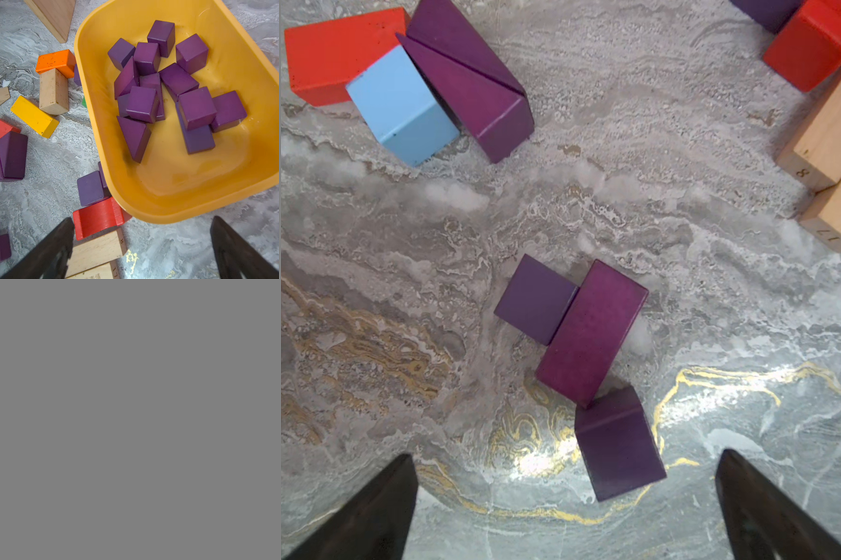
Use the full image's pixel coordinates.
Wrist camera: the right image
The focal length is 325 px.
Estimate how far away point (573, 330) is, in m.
0.149
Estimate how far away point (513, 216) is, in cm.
16.6
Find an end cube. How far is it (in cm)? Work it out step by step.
Position in the image: (619, 445)
Opposite edges: (581, 455), (650, 429)
Apparent size = √((650 − 581)² + (455 − 429)²) = 74 px
Real size ≈ 3.0 cm
Depth = focal length × real size ÷ apparent size = 325 × 3.0 ÷ 74 = 13.2 cm
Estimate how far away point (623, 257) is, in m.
0.163
